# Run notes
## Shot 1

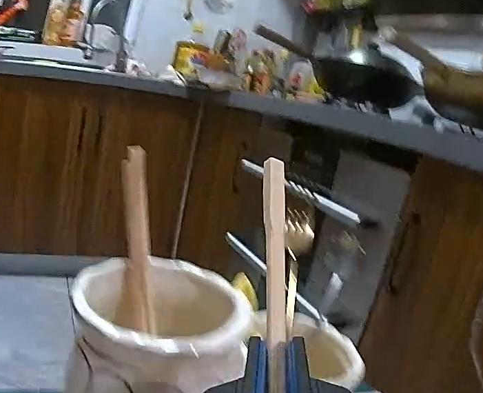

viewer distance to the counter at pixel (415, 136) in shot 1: 0.644 m.
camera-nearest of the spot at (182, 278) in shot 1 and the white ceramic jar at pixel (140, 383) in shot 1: The white ceramic jar at pixel (140, 383) in shot 1.
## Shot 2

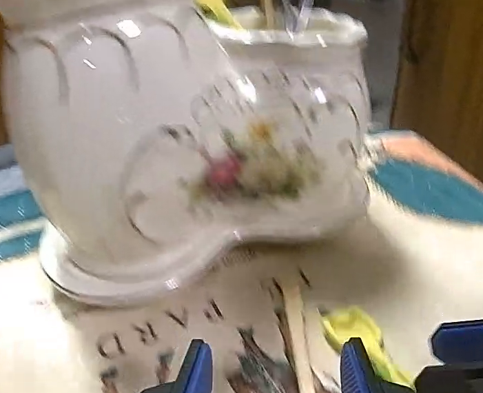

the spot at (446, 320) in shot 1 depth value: 0.573 m.
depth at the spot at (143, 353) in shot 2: 0.174 m.
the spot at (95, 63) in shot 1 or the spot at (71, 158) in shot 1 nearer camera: The spot at (71, 158) in shot 1.
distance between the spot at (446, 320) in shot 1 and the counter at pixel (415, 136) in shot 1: 0.298 m.
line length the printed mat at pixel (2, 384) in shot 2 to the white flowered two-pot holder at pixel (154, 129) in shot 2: 0.131 m.
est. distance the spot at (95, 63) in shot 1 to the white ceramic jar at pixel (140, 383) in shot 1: 1.845 m.
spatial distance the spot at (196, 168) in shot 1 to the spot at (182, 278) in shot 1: 1.370 m.
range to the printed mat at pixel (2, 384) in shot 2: 0.155 m.
